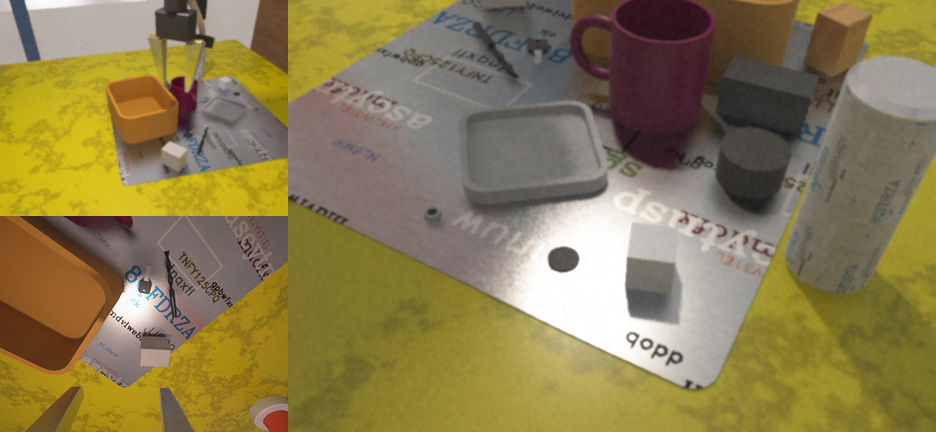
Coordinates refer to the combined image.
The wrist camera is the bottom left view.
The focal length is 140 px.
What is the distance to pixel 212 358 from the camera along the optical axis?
26.8 centimetres

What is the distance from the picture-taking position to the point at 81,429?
35.2 cm

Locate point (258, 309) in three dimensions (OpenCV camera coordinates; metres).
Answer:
(0.191, -0.024, 0.230)

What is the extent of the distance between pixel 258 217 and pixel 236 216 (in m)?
0.030

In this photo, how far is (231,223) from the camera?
7.15 inches

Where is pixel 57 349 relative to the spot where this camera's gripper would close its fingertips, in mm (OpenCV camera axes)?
(-120, -5, 125)

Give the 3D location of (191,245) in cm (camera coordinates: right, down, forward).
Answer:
(6.6, -10.9, 19.1)

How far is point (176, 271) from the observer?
205 mm

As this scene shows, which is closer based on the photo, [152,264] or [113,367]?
[152,264]

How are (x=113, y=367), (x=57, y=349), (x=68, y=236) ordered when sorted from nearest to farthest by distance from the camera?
(x=68, y=236) < (x=57, y=349) < (x=113, y=367)

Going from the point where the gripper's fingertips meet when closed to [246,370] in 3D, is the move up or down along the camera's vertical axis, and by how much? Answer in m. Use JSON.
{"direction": "down", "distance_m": 0.051}

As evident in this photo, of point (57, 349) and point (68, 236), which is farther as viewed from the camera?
point (57, 349)

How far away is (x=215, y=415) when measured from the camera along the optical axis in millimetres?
333

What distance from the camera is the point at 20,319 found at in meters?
0.216

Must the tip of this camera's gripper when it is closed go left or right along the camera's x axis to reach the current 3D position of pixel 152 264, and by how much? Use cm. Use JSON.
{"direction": "right", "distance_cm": 2.7}

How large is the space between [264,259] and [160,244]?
15.2 centimetres

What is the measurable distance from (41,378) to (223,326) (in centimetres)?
37.0

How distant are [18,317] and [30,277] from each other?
6.7 cm

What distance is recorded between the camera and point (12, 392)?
0.300 meters

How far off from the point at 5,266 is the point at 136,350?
0.770 feet

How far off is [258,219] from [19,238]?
0.318 meters

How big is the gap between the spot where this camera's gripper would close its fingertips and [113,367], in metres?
0.192

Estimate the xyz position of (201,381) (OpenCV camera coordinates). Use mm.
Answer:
(121, 119, 290)

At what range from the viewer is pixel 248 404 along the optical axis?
0.319 meters

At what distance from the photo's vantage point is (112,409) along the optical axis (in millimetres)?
322

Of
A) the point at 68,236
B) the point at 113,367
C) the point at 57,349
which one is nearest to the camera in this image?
the point at 68,236

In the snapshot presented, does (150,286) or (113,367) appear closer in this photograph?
(150,286)
